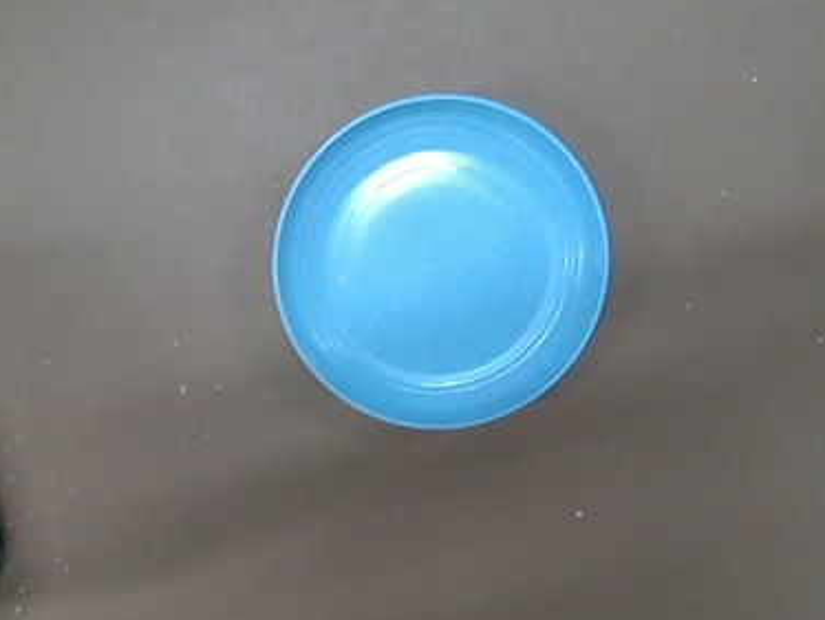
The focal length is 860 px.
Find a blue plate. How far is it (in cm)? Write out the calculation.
Position in the image: (440, 257)
Edge pixels: (274, 261), (607, 261)
Apparent size = 607 - 274 = 333 px
True size ≈ 19.9 cm
Distance from the camera = focal length × true size / apparent size = 860 × 19.9 / 333 = 51.4 cm
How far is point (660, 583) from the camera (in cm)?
56.6
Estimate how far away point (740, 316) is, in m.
0.530
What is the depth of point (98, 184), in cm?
53.3
